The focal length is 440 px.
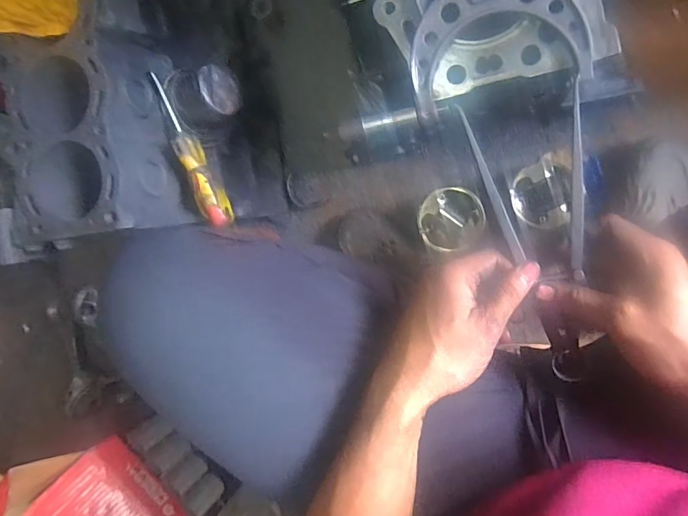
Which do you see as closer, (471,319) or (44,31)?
(471,319)

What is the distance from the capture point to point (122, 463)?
0.70 meters

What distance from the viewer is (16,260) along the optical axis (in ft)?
1.75

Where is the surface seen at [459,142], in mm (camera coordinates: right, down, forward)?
(173, -173, 625)

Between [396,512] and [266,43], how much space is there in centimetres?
64.1

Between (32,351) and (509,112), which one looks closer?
(509,112)

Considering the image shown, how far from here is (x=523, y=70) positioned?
0.32m

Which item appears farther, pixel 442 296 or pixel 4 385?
pixel 4 385

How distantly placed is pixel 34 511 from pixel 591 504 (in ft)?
2.27

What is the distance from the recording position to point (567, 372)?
0.33 m

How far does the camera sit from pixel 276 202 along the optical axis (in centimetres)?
69.9

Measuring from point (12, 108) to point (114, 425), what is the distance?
0.60 m

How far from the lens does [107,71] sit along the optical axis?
1.570 feet

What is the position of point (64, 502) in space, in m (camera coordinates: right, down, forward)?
(-0.363, 0.316, 0.668)

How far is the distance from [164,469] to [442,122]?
25.74 inches

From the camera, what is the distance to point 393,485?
30.1cm

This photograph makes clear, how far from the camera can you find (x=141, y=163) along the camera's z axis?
0.52m

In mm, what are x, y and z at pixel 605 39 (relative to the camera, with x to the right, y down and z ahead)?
(197, -164, 298)

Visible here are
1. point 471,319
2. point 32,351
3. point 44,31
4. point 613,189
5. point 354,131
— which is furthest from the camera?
point 32,351

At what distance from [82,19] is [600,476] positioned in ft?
2.03

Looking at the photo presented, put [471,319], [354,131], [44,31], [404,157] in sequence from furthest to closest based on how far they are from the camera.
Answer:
1. [404,157]
2. [44,31]
3. [354,131]
4. [471,319]

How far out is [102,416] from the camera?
2.828 feet

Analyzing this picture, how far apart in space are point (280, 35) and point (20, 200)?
41.1 centimetres
